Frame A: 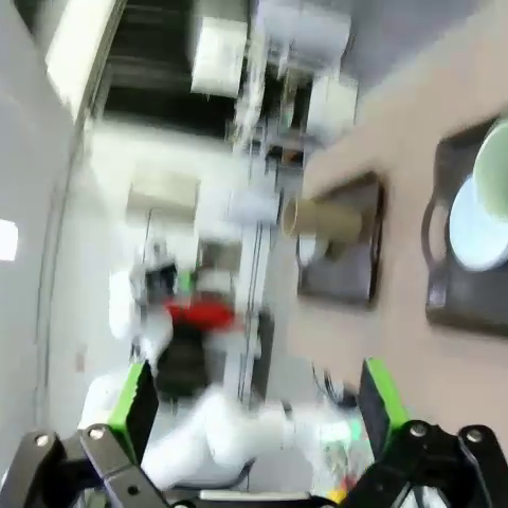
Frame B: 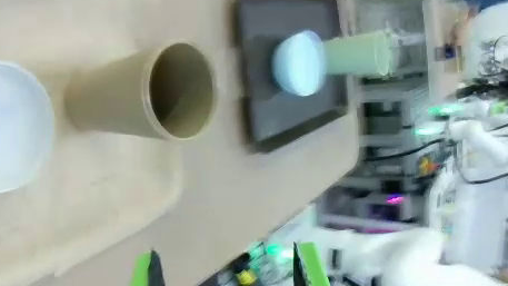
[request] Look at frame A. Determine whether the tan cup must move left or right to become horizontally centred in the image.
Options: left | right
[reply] left
